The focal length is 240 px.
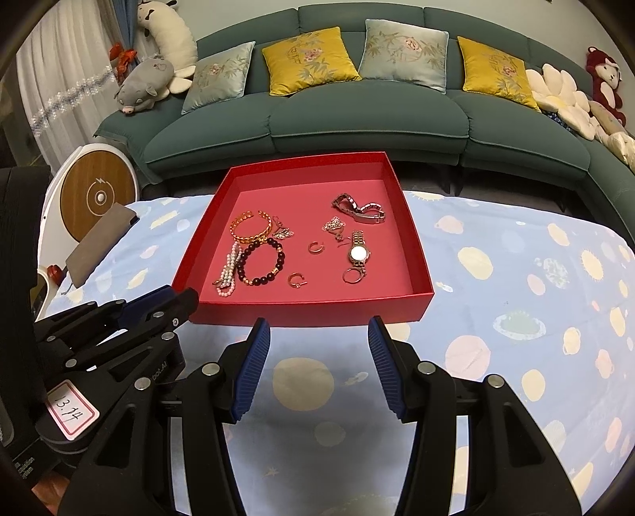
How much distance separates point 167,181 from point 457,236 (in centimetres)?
148.1

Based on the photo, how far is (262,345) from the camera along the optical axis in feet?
0.35

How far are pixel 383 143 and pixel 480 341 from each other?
0.72 metres

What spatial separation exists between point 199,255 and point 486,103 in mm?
1080

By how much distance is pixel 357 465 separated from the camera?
5.34 inches

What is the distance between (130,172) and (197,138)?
45.6cm

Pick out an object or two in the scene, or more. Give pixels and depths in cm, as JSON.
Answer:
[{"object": "patterned cloth", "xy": [516, 254], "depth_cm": 23.5}]

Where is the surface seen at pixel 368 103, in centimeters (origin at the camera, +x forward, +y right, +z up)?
(70.8, 17.3, 53.2)

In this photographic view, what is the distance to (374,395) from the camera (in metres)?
0.17

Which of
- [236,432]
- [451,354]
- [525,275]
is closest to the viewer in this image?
[236,432]

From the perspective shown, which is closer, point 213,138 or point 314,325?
point 314,325

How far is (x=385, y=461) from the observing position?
0.14 metres

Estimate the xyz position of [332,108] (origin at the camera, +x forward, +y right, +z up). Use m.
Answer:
(0.725, 0.049, 0.510)

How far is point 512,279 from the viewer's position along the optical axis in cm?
21.6

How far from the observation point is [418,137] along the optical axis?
0.69 metres

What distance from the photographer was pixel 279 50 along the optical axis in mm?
874

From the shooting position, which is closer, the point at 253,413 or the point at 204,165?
the point at 253,413

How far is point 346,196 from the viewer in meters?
0.31
